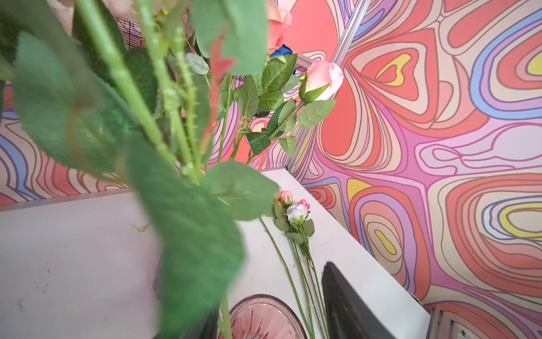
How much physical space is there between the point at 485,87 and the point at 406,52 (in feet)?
0.742

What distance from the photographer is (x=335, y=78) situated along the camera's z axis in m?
0.258

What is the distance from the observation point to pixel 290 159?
98.1 centimetres

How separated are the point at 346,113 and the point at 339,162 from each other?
0.190 meters

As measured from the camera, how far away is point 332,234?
69.1 cm

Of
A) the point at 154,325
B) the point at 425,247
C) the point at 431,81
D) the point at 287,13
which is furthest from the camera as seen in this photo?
the point at 425,247

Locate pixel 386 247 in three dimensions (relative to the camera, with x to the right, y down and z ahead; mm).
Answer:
(420, 279, 698)

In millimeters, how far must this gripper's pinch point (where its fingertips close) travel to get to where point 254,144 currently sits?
190

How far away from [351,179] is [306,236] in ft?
1.019

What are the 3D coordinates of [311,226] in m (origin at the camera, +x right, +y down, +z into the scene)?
(0.134, 0.194, 0.652)

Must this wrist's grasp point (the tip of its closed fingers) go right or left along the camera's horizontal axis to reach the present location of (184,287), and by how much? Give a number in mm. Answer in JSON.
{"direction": "left", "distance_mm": 33}

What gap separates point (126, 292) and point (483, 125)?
90.4 centimetres

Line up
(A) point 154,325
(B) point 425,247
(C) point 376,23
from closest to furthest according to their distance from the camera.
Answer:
1. (A) point 154,325
2. (B) point 425,247
3. (C) point 376,23

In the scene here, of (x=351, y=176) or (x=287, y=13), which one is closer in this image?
(x=287, y=13)

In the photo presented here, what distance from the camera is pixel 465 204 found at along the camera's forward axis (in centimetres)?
54.0

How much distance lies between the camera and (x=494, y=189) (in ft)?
1.633

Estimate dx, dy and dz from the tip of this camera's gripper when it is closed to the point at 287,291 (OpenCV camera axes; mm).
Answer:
(37, 235, 370)

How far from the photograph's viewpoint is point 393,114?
650mm

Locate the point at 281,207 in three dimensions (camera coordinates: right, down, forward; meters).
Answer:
(0.032, 0.138, 0.680)

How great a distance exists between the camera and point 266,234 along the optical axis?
582 millimetres

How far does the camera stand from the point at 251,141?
0.261m

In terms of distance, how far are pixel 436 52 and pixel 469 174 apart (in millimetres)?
342

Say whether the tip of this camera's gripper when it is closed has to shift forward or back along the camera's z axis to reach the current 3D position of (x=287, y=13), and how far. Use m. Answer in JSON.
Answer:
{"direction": "forward", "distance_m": 0.153}

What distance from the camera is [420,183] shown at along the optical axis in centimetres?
60.9

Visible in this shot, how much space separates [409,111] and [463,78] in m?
0.139

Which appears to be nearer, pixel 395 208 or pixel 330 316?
pixel 330 316

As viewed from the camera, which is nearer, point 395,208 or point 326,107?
point 326,107
